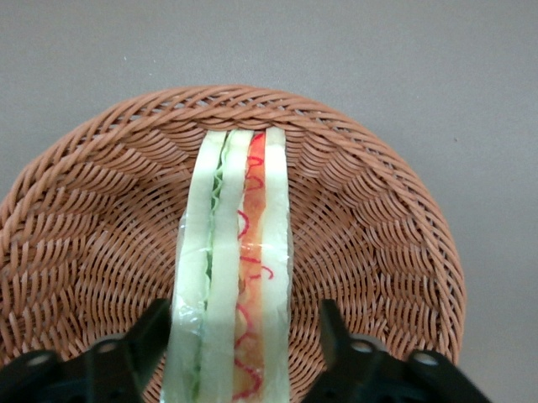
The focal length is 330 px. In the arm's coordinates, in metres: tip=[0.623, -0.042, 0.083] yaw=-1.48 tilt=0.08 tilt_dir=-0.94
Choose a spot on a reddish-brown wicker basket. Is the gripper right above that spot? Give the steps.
Reddish-brown wicker basket: pixel (85, 236)
Going straight down, the gripper lands at: (247, 310)
Gap right in the image ≈ -0.109 m
Gap up in the image ≈ 0.026 m
Image right, in the arm's axes = (cos(yaw), sin(yaw)) = (cos(-1.48), sin(-1.48)) = (0.091, -0.996)
Image up, in the arm's axes = (-sin(yaw), cos(yaw)) = (0.996, 0.091)
Move = gap right * image right + gap up * image up = -0.109 * (0.091, -0.996) + 0.026 * (0.996, 0.091) = (0.016, 0.111) m
Goal = tip + move = (0.623, -0.042) + (0.016, 0.111) = (0.639, 0.069) m
Distance to move = sqrt(0.016^2 + 0.111^2) = 0.112 m
Lined up (within 0.02 m)? 0.112 >= 0.02, so no
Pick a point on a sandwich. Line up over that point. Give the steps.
Sandwich: pixel (236, 269)
Going straight down, the gripper lands at: (247, 310)
Gap right in the image ≈ -0.005 m
Gap up in the image ≈ 0.027 m
Image right, in the arm's axes = (cos(yaw), sin(yaw)) = (cos(-1.48), sin(-1.48)) = (0.091, -0.996)
Image up, in the arm's axes = (-sin(yaw), cos(yaw)) = (0.996, 0.091)
Move = gap right * image right + gap up * image up = -0.005 * (0.091, -0.996) + 0.027 * (0.996, 0.091) = (0.026, 0.007) m
Goal = tip + move = (0.623, -0.042) + (0.026, 0.007) = (0.649, -0.035) m
Distance to move = sqrt(0.026^2 + 0.007^2) = 0.027 m
Already lined up (within 0.02 m)? 0.027 >= 0.02, so no
